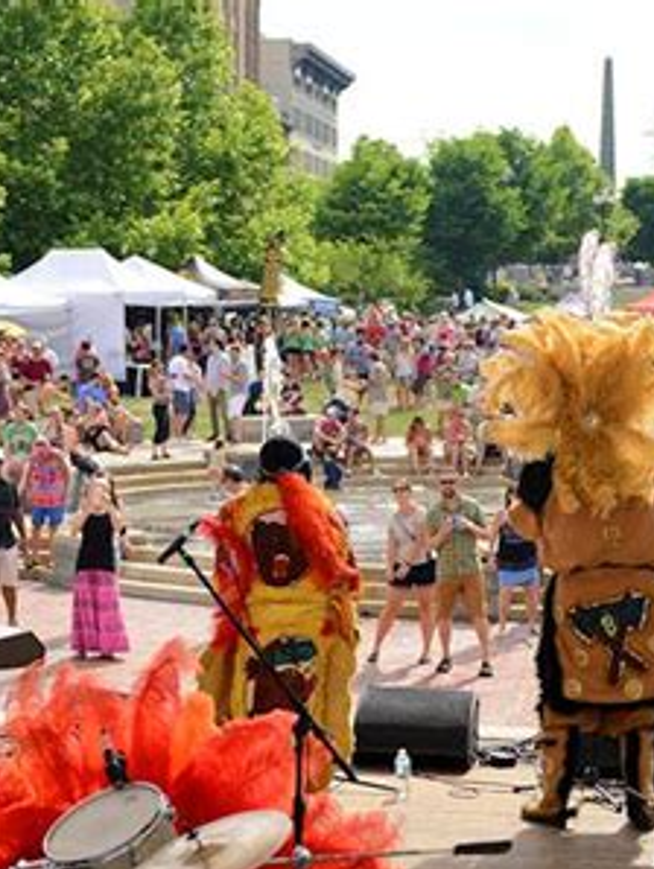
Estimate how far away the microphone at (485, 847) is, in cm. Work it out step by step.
Opposite edges: (451, 849), (512, 846)
True size across the line of sight: about 18.1 cm
Size in pixels = sqrt((512 - 451)^2 + (849 - 846)^2) = 61 px
Focal length: about 1940 px
Depth = focal length * true size / size in pixels = 1940 * 18.1 / 61 = 575.6 cm
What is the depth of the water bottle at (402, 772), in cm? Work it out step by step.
Opposite edges: (400, 747), (403, 797)
True size across the line of sight: about 23.7 cm
Size in pixels = sqrt((403 - 400)^2 + (797 - 747)^2) = 50 px
Depth = focal length * true size / size in pixels = 1940 * 23.7 / 50 = 919.6 cm
